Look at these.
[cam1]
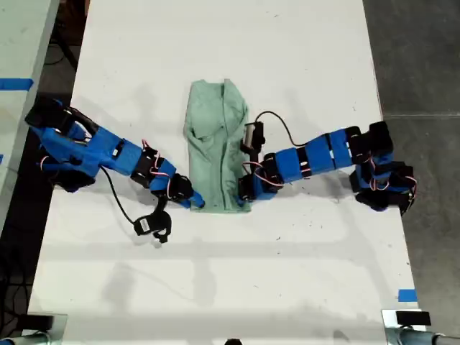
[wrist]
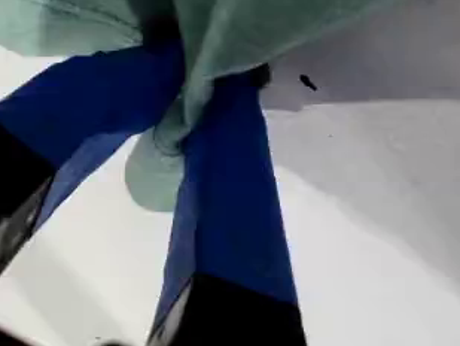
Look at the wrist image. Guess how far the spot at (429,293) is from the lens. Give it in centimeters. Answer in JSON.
{"value_cm": 17.8}
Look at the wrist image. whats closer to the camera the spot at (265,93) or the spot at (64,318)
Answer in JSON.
{"value": "spot at (265,93)"}
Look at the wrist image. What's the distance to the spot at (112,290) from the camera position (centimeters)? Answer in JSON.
{"value_cm": 25.5}
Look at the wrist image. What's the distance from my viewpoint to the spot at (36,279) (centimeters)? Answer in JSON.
{"value_cm": 28.1}
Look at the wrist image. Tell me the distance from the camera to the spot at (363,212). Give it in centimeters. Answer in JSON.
{"value_cm": 17.6}
